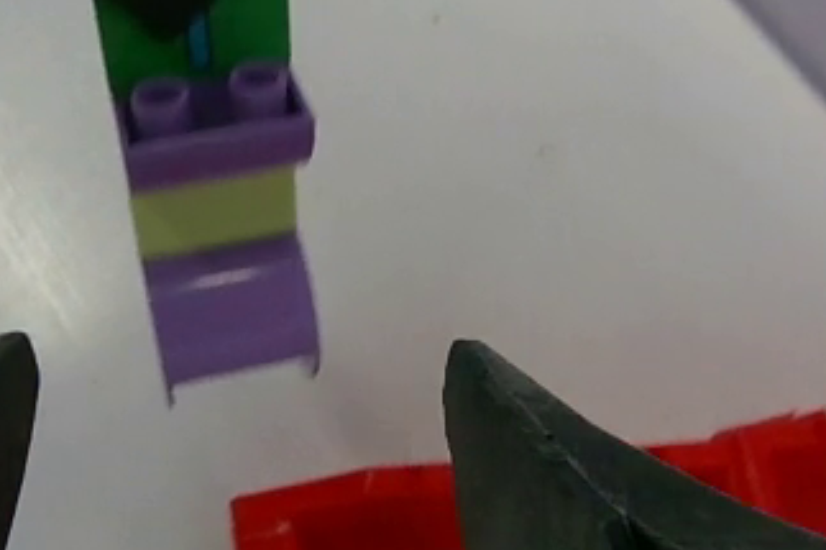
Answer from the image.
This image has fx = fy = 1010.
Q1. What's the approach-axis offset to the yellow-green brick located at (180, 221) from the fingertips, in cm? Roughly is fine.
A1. 4 cm.

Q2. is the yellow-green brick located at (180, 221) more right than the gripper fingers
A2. Nope.

